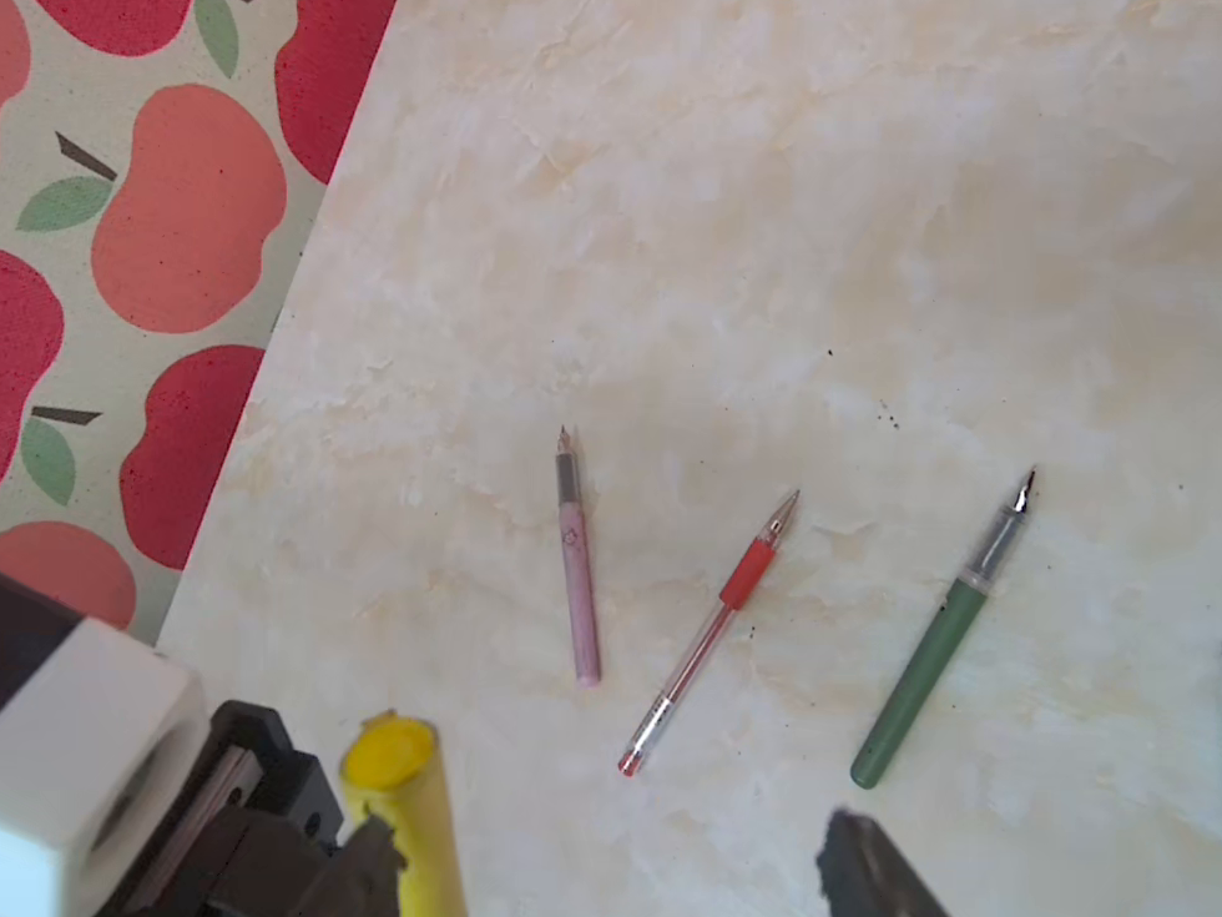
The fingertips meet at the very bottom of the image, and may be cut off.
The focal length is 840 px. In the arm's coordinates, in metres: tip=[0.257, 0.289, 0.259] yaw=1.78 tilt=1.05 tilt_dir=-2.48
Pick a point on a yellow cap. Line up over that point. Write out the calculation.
Yellow cap: pixel (393, 781)
Going straight down, the gripper lands at: (1056, 808)
Offset right in the picture ≈ -0.023 m
Offset up in the picture ≈ 0.008 m
Picture right, in the arm's axes = (cos(yaw), sin(yaw)) = (cos(1.78), sin(1.78)) = (-0.208, 0.978)
Picture up, in the arm's axes = (-sin(yaw), cos(yaw)) = (-0.978, -0.208)
Move = offset right · picture right + offset up · picture up = -0.023 · (-0.208, 0.978) + 0.008 · (-0.978, -0.208) = (-0.003, -0.024) m
New position = tip + move = (0.257, 0.289) + (-0.003, -0.024) = (0.254, 0.265) m
Length of the move = √((-0.003)² + (-0.024)²) = 0.024 m
Already lined up (within 0.02 m)? 0.024 ≥ 0.02, so no
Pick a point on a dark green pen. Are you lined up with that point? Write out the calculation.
Dark green pen: pixel (975, 579)
Going straight down, the gripper lands at: (1056, 808)
Offset right in the picture ≈ -0.011 m
Offset up in the picture ≈ 0.070 m
Picture right, in the arm's axes = (cos(yaw), sin(yaw)) = (cos(1.78), sin(1.78)) = (-0.208, 0.978)
Picture up, in the arm's axes = (-sin(yaw), cos(yaw)) = (-0.978, -0.208)
Move = offset right · picture right + offset up · picture up = -0.011 · (-0.208, 0.978) + 0.070 · (-0.978, -0.208) = (-0.066, -0.025) m
New position = tip + move = (0.257, 0.289) + (-0.066, -0.025) = (0.191, 0.264) m
Length of the move = √((-0.066)² + (-0.025)²) = 0.071 m
Lined up (within 0.02 m)? 0.071 ≥ 0.02, so no
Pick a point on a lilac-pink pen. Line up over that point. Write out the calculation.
Lilac-pink pen: pixel (567, 464)
Going straight down, the gripper lands at: (1056, 808)
Offset right in the picture ≈ -0.200 m
Offset up in the picture ≈ 0.152 m
Picture right, in the arm's axes = (cos(yaw), sin(yaw)) = (cos(1.78), sin(1.78)) = (-0.208, 0.978)
Picture up, in the arm's axes = (-sin(yaw), cos(yaw)) = (-0.978, -0.208)
Move = offset right · picture right + offset up · picture up = -0.200 · (-0.208, 0.978) + 0.152 · (-0.978, -0.208) = (-0.107, -0.227) m
New position = tip + move = (0.257, 0.289) + (-0.107, -0.227) = (0.150, 0.062) m
Length of the move = √((-0.107)² + (-0.227)²) = 0.251 m
Already lined up (within 0.02 m)? 0.251 ≥ 0.02, so no
